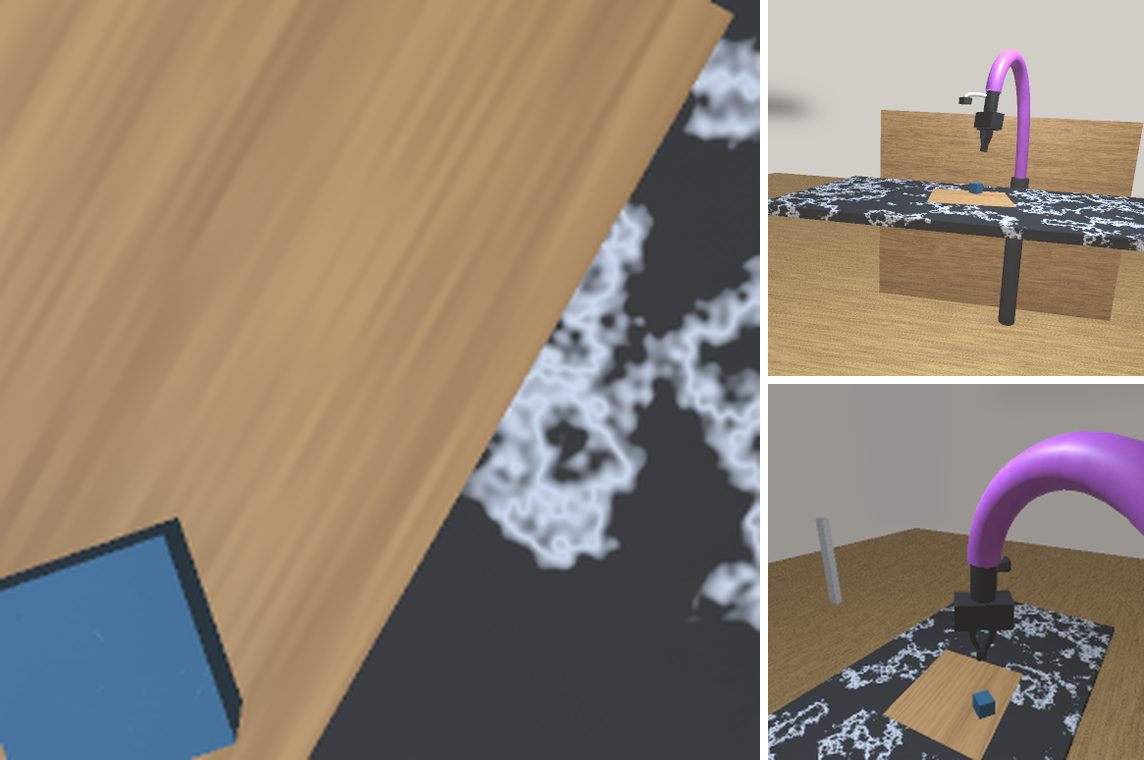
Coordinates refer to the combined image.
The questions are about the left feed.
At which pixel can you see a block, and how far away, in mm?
(101,668), 279 mm

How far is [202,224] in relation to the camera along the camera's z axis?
31.7 cm

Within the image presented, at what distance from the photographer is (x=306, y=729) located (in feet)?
1.044

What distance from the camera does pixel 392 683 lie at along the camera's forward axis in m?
0.320

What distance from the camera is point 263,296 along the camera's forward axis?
1.043 ft

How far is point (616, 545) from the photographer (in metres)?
0.322
